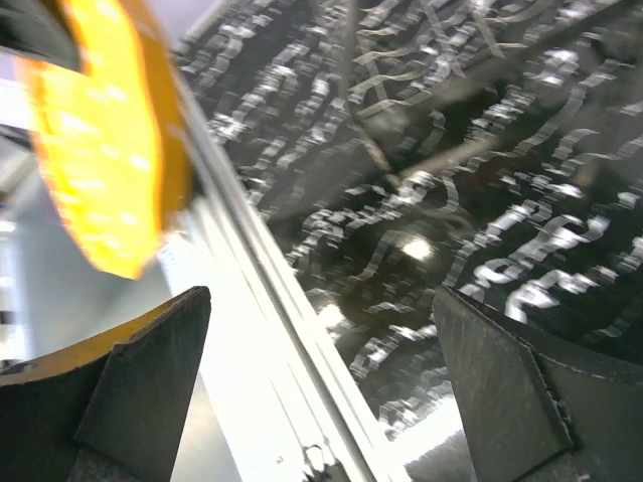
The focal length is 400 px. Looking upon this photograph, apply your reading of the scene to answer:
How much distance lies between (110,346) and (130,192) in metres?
0.152

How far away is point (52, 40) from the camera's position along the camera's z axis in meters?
0.238

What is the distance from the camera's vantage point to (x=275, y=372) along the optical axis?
465 mm

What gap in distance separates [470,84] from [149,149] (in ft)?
1.090

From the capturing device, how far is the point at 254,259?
1.724ft

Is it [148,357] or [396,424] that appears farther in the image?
[396,424]

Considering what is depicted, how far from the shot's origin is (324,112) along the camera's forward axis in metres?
0.541

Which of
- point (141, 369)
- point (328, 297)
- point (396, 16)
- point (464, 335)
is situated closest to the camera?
point (141, 369)

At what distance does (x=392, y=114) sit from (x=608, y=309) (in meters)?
0.268

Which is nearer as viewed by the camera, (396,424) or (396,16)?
(396,424)

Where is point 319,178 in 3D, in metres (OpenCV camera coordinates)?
(-0.002, -0.081, 0.514)

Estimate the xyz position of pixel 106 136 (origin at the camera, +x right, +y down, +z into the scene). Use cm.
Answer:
(-13.2, -6.4, 24.2)

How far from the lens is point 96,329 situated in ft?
2.092

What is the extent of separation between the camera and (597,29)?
40.3 centimetres

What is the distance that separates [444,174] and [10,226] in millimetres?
917

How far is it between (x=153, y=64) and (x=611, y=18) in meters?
0.415

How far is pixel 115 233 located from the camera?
9.79 inches

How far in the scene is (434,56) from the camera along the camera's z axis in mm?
485

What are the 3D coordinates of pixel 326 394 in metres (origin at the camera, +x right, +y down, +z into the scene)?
(0.006, 0.168, 0.429)

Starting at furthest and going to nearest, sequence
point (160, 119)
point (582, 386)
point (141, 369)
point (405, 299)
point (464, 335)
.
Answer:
1. point (405, 299)
2. point (160, 119)
3. point (464, 335)
4. point (141, 369)
5. point (582, 386)

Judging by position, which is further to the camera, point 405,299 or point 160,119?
point 405,299

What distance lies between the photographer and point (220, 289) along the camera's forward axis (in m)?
0.537

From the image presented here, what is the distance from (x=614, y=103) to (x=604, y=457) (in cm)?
42.9
